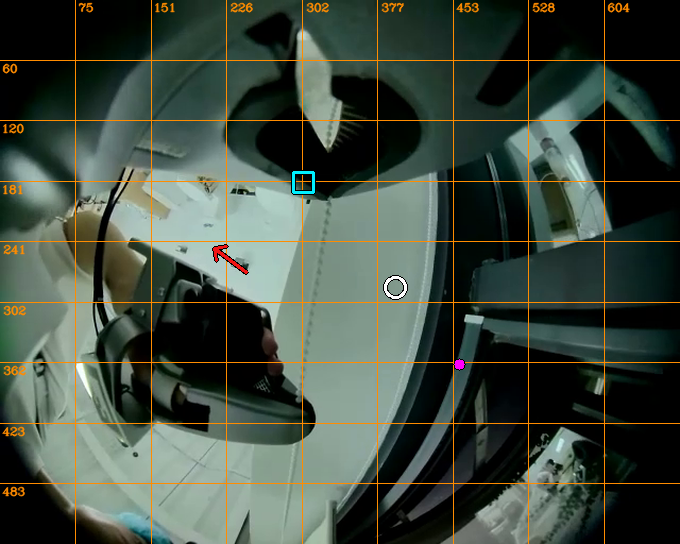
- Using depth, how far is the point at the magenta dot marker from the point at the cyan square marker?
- The distance from the point at the magenta dot marker to the point at the cyan square marker is 27.0cm.
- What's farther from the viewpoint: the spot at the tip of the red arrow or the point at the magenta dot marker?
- Seen from the camera, of the spot at the tip of the red arrow and the point at the magenta dot marker the further one is the spot at the tip of the red arrow.
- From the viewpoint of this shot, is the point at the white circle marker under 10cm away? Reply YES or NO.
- NO
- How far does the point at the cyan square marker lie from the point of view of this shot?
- The point at the cyan square marker is at a depth of 8.1cm.
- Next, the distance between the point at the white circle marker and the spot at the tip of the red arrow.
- A straight line from the point at the white circle marker to the spot at the tip of the red arrow would be 228.8cm long.
